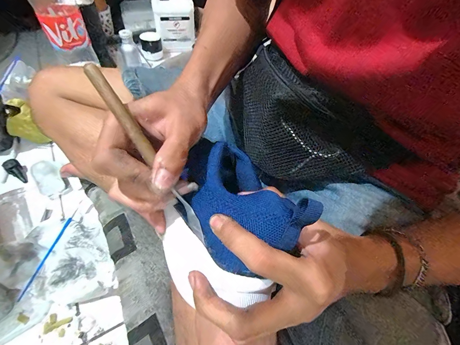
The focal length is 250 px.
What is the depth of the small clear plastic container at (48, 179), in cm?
45.9
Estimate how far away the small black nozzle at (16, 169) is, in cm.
46.9
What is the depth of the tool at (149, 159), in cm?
18.2
